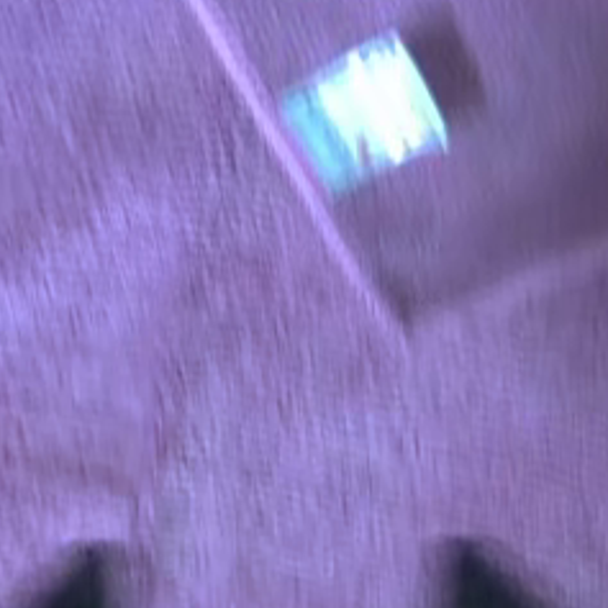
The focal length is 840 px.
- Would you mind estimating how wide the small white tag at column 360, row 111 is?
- 2.9cm
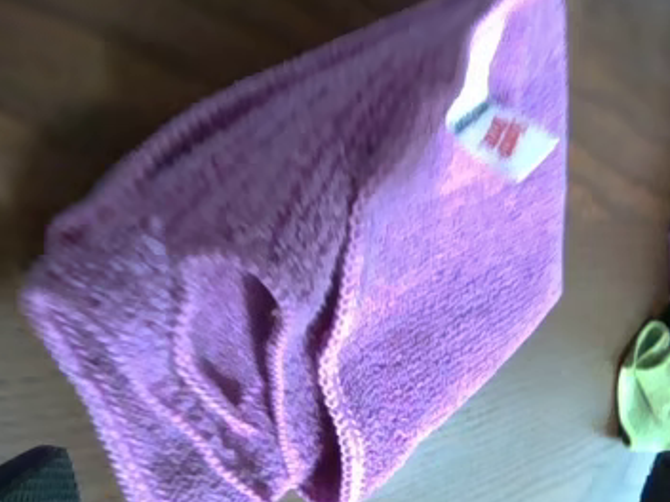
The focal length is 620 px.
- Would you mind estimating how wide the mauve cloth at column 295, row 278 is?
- 10.0cm
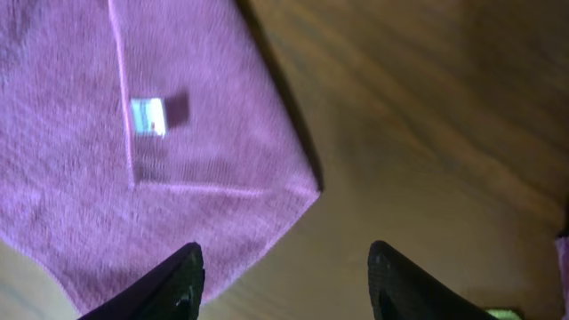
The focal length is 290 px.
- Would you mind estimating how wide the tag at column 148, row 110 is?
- 2.2cm
